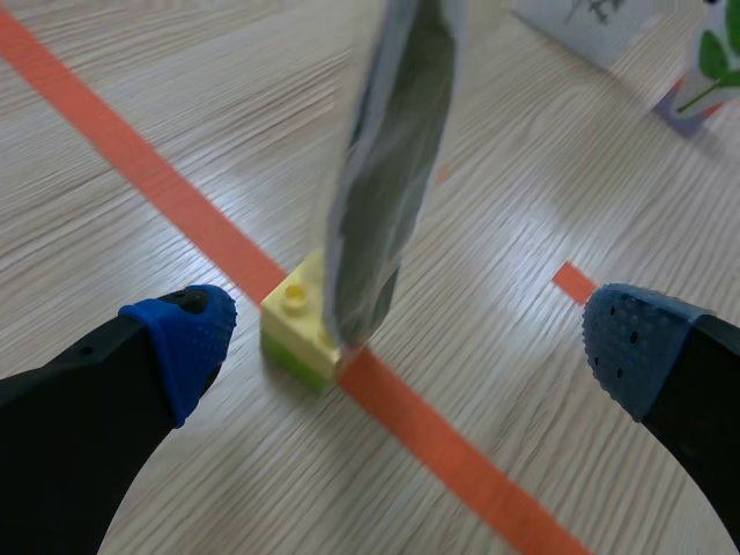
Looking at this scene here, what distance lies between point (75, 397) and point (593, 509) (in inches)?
7.51

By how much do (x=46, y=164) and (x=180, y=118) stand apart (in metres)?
0.07

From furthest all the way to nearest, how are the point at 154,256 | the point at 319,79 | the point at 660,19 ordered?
1. the point at 660,19
2. the point at 319,79
3. the point at 154,256

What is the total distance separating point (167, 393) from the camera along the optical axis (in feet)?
0.29

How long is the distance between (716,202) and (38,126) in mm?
395

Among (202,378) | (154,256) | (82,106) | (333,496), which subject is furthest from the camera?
(82,106)

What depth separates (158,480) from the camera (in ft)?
0.51

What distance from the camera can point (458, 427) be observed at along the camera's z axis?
187 millimetres

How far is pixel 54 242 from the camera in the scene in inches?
7.38

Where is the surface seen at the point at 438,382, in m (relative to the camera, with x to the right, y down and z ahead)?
(0.028, 0.041, 0.195)

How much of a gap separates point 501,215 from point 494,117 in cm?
8.1

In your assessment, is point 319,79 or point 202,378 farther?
point 319,79

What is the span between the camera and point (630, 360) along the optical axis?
0.303 feet

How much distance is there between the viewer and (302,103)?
258mm

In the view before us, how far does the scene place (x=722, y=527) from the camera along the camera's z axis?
190mm

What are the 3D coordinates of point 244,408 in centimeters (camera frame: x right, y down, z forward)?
(-4.9, 4.6, 17.2)

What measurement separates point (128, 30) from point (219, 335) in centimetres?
24.4

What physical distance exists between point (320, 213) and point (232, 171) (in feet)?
0.16

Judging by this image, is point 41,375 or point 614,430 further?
point 614,430

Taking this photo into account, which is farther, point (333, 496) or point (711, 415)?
point (333, 496)

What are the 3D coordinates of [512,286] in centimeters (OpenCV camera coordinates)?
(7.0, 0.0, 22.8)

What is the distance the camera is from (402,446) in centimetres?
17.8

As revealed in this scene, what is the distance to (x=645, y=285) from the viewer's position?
0.25 metres
